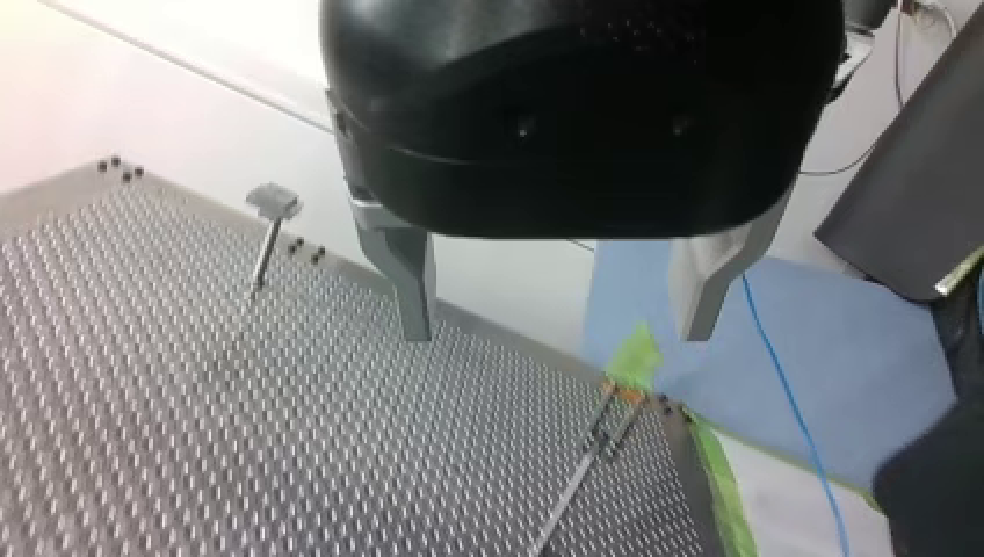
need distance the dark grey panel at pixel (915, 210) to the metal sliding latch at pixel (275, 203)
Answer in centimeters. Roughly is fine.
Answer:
123 centimetres
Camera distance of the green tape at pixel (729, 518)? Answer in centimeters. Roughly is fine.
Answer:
76 centimetres
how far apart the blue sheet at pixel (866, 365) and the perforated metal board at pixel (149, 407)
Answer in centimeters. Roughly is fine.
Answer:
114 centimetres
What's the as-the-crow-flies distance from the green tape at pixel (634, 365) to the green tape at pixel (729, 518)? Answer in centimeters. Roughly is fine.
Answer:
28 centimetres
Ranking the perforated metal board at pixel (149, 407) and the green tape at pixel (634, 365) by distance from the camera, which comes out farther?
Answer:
the green tape
